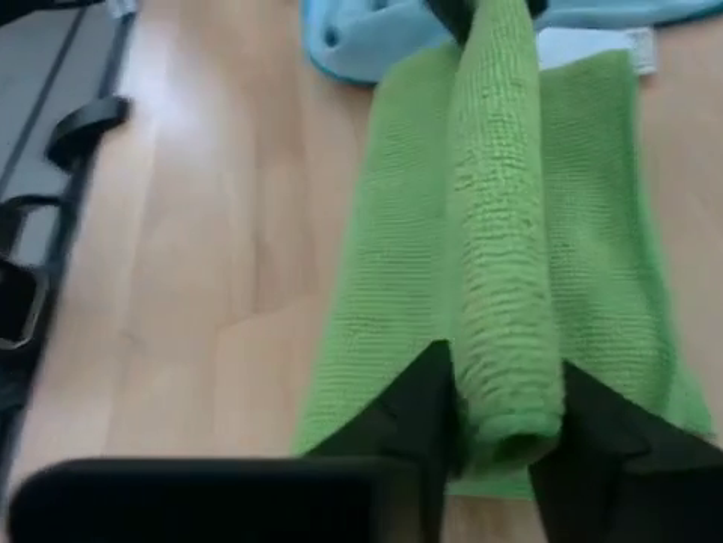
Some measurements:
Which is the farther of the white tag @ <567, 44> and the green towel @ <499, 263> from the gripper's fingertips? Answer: The white tag.
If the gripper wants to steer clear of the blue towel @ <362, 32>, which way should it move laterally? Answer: Right.
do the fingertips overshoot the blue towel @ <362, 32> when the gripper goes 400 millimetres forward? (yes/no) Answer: Yes.
